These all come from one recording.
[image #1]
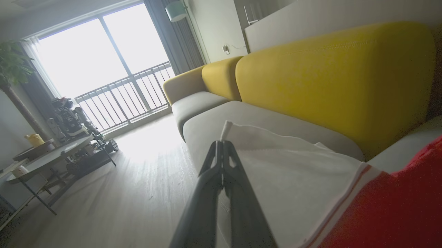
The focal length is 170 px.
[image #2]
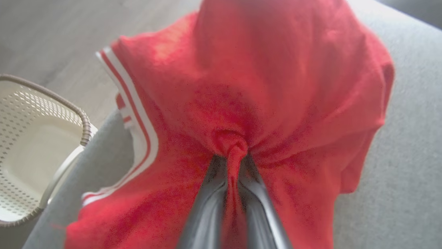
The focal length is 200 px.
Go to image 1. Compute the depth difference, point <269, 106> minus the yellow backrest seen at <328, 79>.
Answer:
0.51 m
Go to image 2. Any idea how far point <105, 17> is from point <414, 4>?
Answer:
0.87 m
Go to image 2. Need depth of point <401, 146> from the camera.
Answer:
0.12 m
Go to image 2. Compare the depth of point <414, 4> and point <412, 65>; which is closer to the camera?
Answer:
Point <412, 65>
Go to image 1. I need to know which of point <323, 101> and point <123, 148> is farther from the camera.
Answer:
Point <123, 148>
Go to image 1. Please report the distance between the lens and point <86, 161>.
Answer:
2.28 m
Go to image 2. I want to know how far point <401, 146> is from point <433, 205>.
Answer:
0.04 m
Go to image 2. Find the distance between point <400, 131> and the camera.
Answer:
0.13 m
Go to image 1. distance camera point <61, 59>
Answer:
2.91 m
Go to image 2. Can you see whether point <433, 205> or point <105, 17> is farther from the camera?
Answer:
Point <105, 17>
